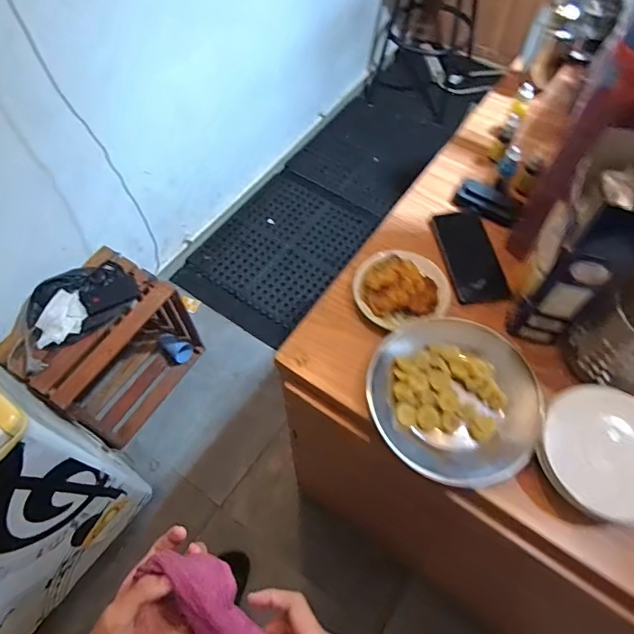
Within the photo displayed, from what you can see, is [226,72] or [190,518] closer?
[190,518]

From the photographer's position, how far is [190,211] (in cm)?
189.5

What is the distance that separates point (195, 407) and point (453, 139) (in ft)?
4.055

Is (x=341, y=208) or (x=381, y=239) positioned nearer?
(x=381, y=239)

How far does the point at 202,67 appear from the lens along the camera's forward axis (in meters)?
1.644

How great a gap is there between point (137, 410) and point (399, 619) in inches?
42.83

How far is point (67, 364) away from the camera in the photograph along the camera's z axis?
1.298 metres

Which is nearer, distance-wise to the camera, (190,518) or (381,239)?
(381,239)

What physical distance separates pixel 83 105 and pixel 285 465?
1208 mm

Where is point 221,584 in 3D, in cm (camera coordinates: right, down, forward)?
(-8.3, 23.2, 39.5)

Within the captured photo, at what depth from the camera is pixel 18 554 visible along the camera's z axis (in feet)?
3.349

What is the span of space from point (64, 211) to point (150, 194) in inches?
11.35

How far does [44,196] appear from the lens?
4.774 feet

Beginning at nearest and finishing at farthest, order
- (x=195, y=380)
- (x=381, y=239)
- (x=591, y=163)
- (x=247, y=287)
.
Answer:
(x=591, y=163) < (x=381, y=239) < (x=195, y=380) < (x=247, y=287)

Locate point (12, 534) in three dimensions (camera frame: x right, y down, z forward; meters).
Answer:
(-0.642, 0.462, 0.964)

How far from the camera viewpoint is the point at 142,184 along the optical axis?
1.613 metres

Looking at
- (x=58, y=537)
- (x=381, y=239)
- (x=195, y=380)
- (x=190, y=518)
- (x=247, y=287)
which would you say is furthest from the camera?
(x=247, y=287)

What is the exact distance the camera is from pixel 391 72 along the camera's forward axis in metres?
2.647

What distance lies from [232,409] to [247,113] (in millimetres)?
1176

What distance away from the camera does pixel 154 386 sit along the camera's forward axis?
1717 mm

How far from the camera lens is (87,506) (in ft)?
3.806

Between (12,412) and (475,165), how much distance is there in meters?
0.909

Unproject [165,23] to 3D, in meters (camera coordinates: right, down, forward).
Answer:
(-0.453, -0.870, 1.434)
